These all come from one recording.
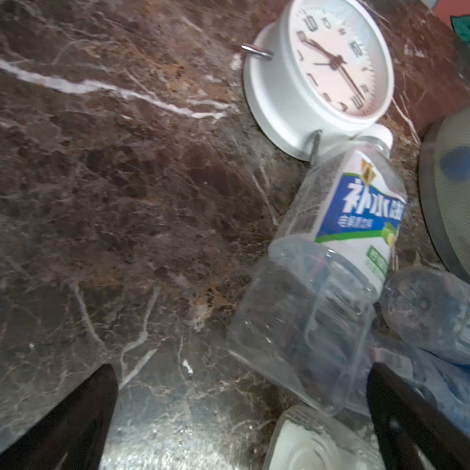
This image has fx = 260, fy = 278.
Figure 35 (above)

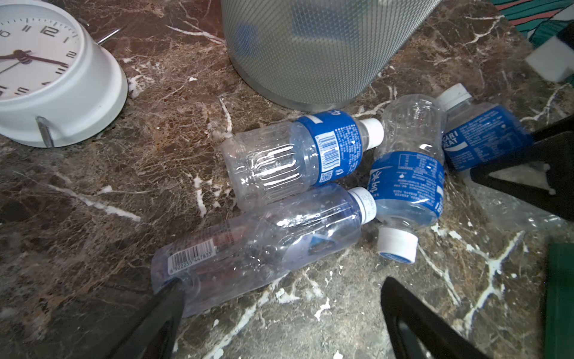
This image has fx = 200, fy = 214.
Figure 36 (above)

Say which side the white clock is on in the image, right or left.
left

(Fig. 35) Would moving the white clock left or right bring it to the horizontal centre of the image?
left

